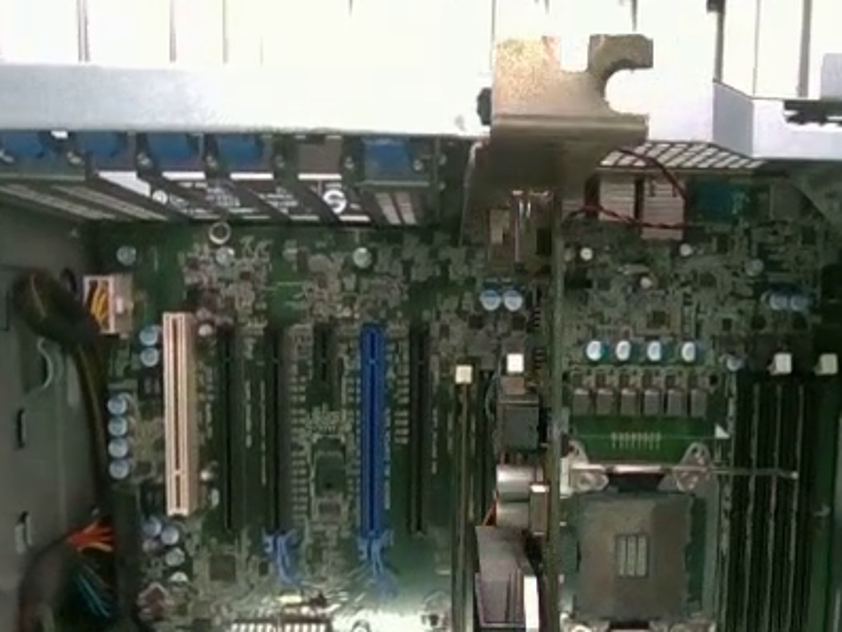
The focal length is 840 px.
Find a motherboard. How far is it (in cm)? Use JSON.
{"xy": [312, 380], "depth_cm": 36.2}
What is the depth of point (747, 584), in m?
0.38
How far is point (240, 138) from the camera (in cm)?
23.4
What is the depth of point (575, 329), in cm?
36.5
